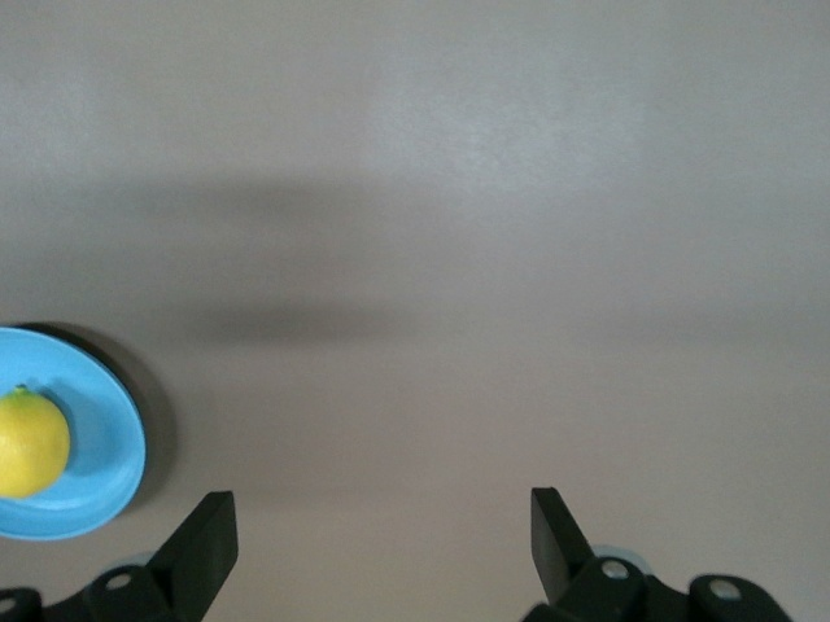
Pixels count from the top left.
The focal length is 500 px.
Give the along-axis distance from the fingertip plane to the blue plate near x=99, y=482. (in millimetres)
272 millimetres
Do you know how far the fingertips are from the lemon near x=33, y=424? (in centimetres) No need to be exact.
37 centimetres
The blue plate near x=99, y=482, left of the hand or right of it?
Left
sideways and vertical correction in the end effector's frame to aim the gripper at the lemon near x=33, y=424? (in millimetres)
Left: 288 millimetres and down: 53 millimetres
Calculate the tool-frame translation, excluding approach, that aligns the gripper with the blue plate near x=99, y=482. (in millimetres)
Left: 272 millimetres and down: 124 millimetres
